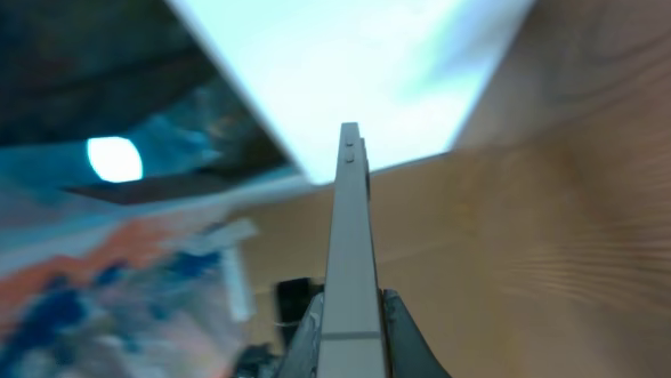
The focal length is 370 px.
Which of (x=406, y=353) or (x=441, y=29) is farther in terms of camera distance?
(x=441, y=29)

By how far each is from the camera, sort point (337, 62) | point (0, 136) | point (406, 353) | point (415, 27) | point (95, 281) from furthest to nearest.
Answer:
1. point (0, 136)
2. point (95, 281)
3. point (337, 62)
4. point (415, 27)
5. point (406, 353)

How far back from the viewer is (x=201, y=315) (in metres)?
0.878

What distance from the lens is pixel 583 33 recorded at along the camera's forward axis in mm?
341

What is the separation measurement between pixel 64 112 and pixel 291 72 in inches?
34.49

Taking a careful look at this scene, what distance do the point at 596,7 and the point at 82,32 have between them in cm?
120.1

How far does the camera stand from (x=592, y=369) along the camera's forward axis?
48.2cm

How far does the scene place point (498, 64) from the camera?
52.7cm

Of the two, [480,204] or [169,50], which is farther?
[169,50]

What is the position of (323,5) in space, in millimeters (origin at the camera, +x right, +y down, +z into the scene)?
(-11, -177, 355)

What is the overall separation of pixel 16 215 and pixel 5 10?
22.16 inches

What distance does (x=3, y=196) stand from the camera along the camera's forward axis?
979 mm

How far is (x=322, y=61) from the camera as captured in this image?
44.7 centimetres

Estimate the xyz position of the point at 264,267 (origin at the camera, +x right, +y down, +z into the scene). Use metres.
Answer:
(-0.171, 0.189, 0.895)

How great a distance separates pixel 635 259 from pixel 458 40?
0.313 m

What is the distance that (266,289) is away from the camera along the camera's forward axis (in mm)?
882

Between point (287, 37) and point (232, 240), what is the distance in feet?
2.070

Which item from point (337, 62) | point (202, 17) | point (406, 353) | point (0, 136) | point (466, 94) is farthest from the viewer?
point (0, 136)

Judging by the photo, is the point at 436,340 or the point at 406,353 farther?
the point at 436,340

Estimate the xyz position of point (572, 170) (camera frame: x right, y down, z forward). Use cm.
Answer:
(27.2, -2.1, 41.7)

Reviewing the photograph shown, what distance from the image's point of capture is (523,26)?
438 millimetres

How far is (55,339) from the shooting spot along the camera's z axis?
886 mm

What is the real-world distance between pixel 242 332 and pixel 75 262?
0.461 metres
